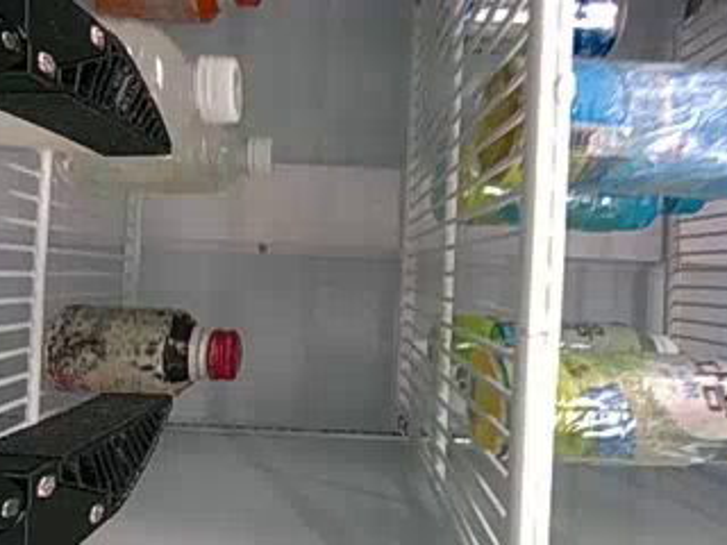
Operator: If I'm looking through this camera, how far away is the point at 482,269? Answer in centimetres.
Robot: ~53.0 cm.
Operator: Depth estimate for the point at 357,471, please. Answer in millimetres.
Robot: ~405 mm.
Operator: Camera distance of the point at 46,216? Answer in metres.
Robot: ~0.328 m.
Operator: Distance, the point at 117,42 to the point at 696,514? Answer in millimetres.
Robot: ~456 mm.
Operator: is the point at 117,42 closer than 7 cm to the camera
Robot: Nope.
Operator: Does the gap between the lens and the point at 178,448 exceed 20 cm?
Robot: Yep.
